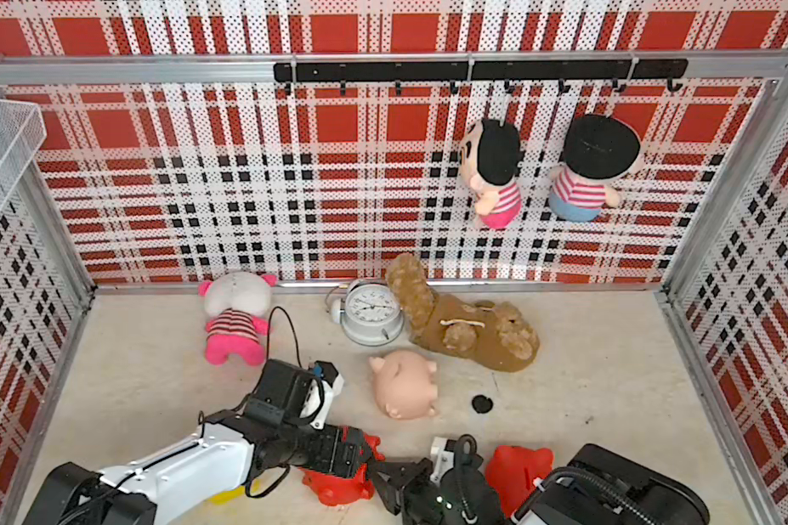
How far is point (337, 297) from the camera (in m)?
1.17
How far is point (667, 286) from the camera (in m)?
1.26
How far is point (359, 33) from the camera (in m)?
0.89
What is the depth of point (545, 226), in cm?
120.3
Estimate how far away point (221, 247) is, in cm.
123.1
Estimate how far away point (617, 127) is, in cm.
95.3
